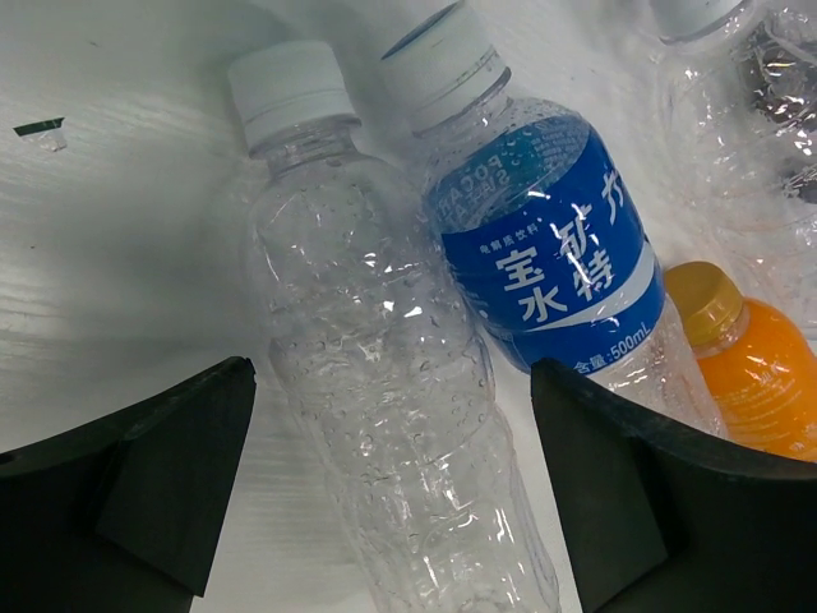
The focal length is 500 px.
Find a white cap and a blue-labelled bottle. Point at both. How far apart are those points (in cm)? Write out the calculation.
White cap: pixel (438, 70), depth ~ 12.7 cm
Blue-labelled bottle: pixel (531, 211), depth ~ 13.1 cm
Offset in the image plane ~ 4.3 cm
Depth offset = 13.1 - 12.7 = 0.4 cm
Total distance = sqrt(offset in the image plane**2 + depth offset**2) = sqrt(4.3**2 + 0.4**2) = 4.3 cm
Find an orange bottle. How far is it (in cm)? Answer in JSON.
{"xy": [756, 358], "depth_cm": 22.6}
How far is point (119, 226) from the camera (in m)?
0.139
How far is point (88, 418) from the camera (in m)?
0.148
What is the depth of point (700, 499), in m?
0.065
